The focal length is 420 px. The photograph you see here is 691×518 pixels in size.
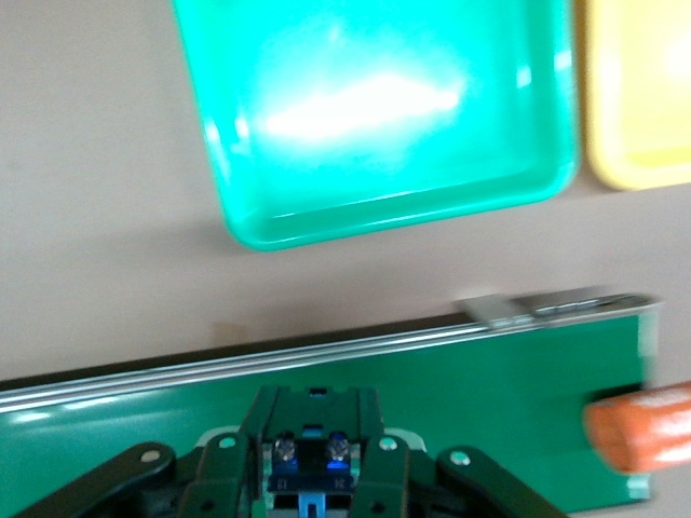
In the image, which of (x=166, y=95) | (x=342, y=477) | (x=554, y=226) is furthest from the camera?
(x=554, y=226)

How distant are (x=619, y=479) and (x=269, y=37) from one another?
406 millimetres

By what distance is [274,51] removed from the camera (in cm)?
29.1

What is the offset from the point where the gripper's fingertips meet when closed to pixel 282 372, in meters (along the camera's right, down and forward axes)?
(-0.032, 0.013, 0.108)

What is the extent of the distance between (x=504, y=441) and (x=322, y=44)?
30.6 centimetres

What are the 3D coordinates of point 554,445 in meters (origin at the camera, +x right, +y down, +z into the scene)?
(0.146, 0.131, 0.294)

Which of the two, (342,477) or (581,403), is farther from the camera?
(581,403)

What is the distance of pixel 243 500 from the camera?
0.10 meters

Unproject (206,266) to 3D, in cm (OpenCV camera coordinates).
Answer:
(-11.0, 0.4, 32.4)

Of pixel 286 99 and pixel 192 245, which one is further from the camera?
pixel 192 245

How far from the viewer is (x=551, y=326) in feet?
0.90

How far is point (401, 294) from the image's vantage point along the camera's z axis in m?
0.34

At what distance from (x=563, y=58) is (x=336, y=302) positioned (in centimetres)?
23.7

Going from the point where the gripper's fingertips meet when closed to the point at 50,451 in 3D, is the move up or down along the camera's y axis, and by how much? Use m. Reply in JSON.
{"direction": "down", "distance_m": 0.068}

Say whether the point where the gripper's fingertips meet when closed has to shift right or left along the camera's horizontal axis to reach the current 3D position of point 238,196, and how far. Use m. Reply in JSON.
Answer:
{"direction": "left", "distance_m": 0.067}

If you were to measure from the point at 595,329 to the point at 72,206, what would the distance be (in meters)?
0.38

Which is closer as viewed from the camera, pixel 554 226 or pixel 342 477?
pixel 342 477

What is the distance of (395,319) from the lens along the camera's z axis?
340 millimetres

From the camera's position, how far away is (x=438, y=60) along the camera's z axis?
11.70 inches

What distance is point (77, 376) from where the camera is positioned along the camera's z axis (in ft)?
1.11

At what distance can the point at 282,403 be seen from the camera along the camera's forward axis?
14.3 cm

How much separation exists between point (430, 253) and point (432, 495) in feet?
0.78

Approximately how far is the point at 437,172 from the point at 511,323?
0.399ft

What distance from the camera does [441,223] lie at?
0.32 meters

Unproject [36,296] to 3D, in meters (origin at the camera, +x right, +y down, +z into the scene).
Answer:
(-0.244, 0.028, 0.323)

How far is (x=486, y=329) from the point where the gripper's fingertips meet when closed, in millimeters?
157

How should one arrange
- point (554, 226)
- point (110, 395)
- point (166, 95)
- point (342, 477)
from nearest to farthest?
point (342, 477) < point (110, 395) < point (166, 95) < point (554, 226)
